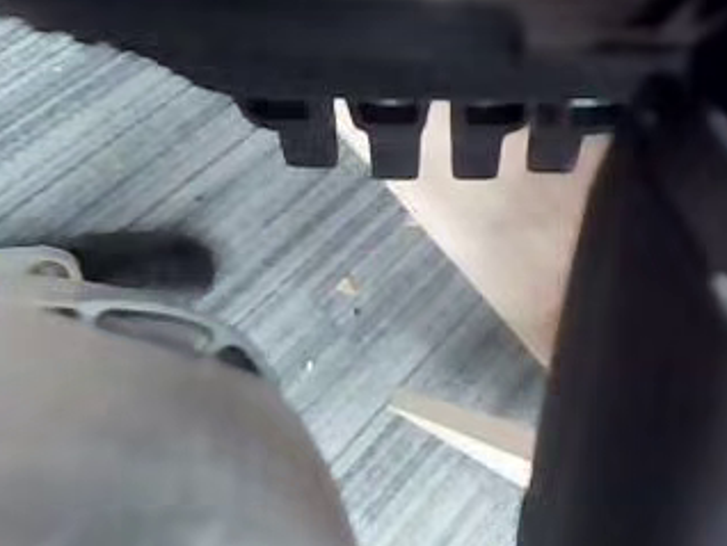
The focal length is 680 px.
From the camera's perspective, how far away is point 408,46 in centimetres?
6.2

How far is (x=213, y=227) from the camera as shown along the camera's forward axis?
598 mm

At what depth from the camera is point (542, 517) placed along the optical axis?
0.07 m

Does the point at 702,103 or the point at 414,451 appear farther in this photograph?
the point at 414,451

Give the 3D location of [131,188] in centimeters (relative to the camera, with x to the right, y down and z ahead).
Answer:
(-19.0, -7.0, 58.4)

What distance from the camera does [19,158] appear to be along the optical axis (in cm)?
56.6

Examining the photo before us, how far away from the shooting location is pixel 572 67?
64 millimetres

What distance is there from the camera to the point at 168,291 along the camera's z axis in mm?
584

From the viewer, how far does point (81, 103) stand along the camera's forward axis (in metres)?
0.58

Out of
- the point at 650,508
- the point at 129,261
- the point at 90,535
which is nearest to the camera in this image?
the point at 650,508

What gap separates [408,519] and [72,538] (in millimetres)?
525

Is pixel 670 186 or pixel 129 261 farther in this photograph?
pixel 129 261

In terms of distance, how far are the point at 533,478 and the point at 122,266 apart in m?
0.55

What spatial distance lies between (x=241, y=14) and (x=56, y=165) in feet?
1.86

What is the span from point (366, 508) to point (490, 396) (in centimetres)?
14.9

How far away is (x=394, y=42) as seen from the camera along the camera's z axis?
0.06 m

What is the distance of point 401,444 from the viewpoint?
622 mm

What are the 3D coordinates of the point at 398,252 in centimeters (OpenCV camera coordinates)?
(3.4, -1.8, 63.7)

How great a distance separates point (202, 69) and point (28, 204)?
54.9cm

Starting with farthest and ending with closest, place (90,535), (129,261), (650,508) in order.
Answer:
(129,261) > (90,535) > (650,508)

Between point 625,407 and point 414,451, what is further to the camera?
point 414,451

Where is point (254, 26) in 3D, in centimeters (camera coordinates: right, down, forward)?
(-1.0, -2.2, 6.0)

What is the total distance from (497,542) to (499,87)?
0.64 meters
